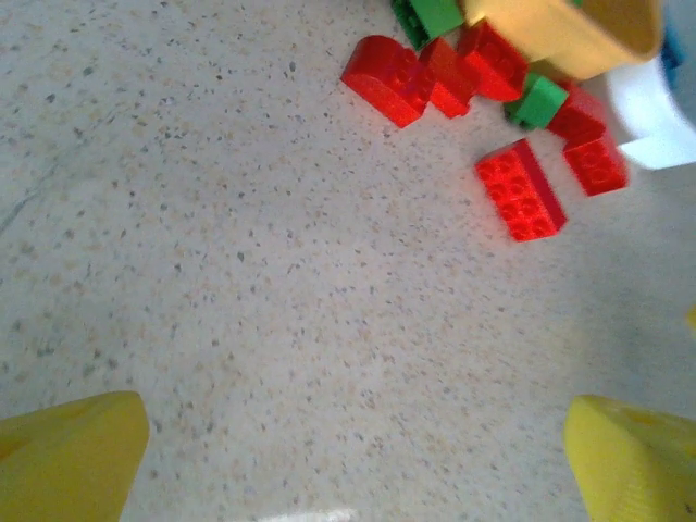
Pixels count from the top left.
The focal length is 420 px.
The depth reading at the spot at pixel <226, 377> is 18.3 cm.
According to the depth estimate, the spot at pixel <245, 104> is 20.4 cm from the camera.
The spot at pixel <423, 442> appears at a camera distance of 23.3 cm.
